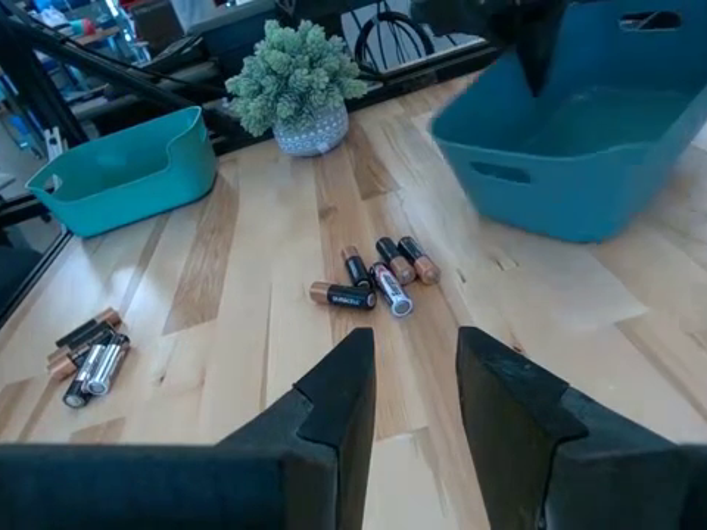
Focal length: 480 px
Q1. To place the blue-teal bin at [152, 186] at the copper-topped battery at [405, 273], which direction across the image would it travel, left or right?
[A] left
[B] right
A1. [B] right

Q2. So the gripper opens to 360mm. Is the blue-teal bin at [152, 186] narrow enough for it?
[A] Yes
[B] No
A2. [A] Yes

Q3. Using the blue-teal bin at [152, 186] as the baseline, is the copper-topped battery farther from the camera or closer to it?
[A] closer
[B] farther
A3. [A] closer

Q4. Starting at the copper-topped battery in the picture, would you move down or up to reach the blue-teal bin at [152, 186]?
[A] up
[B] down
A4. [A] up

